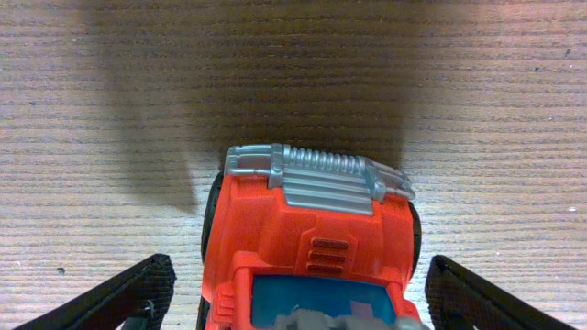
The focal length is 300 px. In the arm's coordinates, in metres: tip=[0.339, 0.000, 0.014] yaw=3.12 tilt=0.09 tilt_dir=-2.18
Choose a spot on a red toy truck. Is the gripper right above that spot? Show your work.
Red toy truck: at (313, 233)
Going straight down, the gripper lands at: (290, 224)
Offset right in the image ≈ 0.004 m
Offset up in the image ≈ 0.025 m (measured in the arm's xy plane; from this camera angle, the point appears below the landing spot)
Image right, in the arm's axes = (cos(yaw), sin(yaw)) = (cos(3.12), sin(3.12)) = (-1.000, 0.022)
Image up, in the arm's axes = (-sin(yaw), cos(yaw)) = (-0.022, -1.000)
Move = offset right × image right + offset up × image up = 0.004 × (-1.000, 0.022) + 0.025 × (-0.022, -1.000) = (-0.005, -0.025) m
Target = tip + move = (0.339, 0.000) + (-0.005, -0.025) = (0.334, -0.025) m
Length of the move = √((-0.005)² + (-0.025)²) = 0.025 m
Lined up (within 0.02 m)? 0.025 ≥ 0.02, so no
